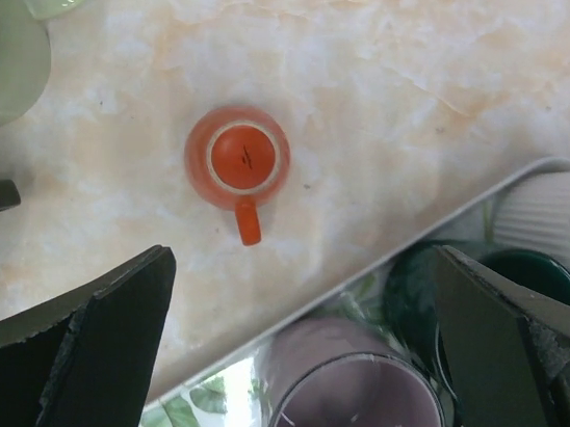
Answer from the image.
Q: Can you tell how far the spot at 253,388 is from the camera?
A. 13.5 cm B. 29.6 cm C. 64.8 cm
A: B
Q: Give me the range from the camera to the spot at 100,300.
A. 9.8 cm B. 20.2 cm
A: A
Q: Check: the spot at 76,97 nearer than 65 cm to camera?
A. No B. Yes
A: B
Q: So is the spot at 348,268 further from the camera than 13 cm, would you say?
A. Yes B. No
A: A
Q: Checking: how far is the spot at 63,283 from my camera right now?
A. 3.2 cm B. 13.4 cm C. 27.6 cm D. 6.5 cm
A: C
Q: is the spot at 282,242 behind the spot at 495,377 depth-wise
A. No B. Yes
A: B
Q: Measure the straight-line distance from the spot at 100,300 to the spot at 348,268.
A. 38.9 cm B. 22.3 cm C. 67.9 cm D. 118.5 cm
A: B
